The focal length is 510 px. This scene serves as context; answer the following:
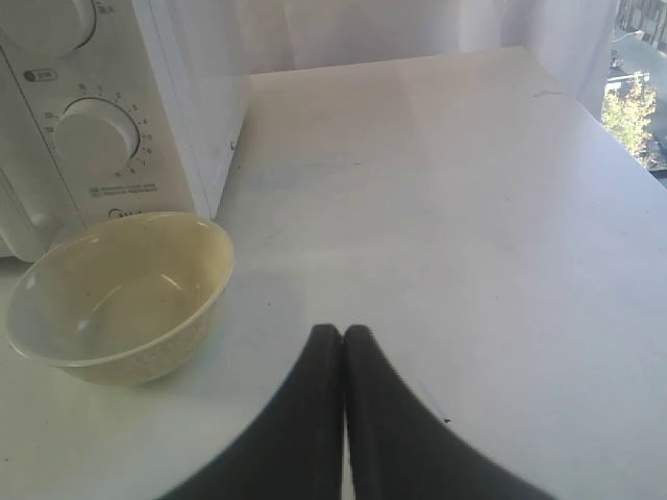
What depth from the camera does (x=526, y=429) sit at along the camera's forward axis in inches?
10.68

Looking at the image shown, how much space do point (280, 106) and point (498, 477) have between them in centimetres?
60.6

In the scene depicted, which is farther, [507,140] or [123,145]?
[507,140]

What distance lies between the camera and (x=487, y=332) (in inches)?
12.79

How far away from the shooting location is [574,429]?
0.885ft

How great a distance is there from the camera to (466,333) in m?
0.325

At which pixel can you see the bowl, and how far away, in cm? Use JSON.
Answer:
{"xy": [121, 296], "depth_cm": 36.0}

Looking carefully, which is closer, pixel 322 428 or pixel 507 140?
pixel 322 428

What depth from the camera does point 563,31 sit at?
75.0 centimetres

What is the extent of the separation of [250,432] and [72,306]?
0.306 metres

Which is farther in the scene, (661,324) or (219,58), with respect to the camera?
(219,58)

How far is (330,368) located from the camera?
0.309 feet

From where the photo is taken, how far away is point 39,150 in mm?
339

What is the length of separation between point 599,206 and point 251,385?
1.018 feet

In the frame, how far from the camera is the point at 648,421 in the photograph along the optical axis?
10.62 inches

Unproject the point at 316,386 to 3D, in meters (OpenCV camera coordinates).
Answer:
(-0.003, 0.027, 0.087)

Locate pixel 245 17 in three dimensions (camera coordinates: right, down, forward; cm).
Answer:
(-12.5, -30.3, 74.2)

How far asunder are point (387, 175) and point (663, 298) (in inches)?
9.50
